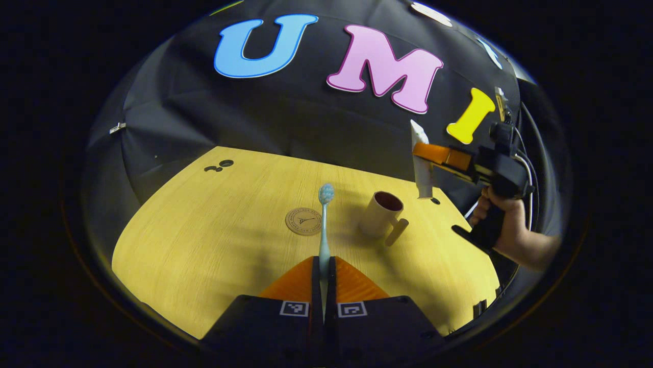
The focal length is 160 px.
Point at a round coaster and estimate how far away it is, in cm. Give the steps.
Position in the image: (302, 217)
Edge pixels: (285, 221), (321, 221)
Apparent size = 321 - 285 = 36 px
Physical size ≈ 8.2 cm
Distance from the camera = focal length * physical size / apparent size = 160 * 8.2 / 36 = 36.4 cm
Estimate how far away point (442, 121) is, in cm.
46.2
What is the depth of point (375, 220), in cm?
33.6
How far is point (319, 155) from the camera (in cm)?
61.2
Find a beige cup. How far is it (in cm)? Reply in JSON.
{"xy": [384, 208], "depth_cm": 31.1}
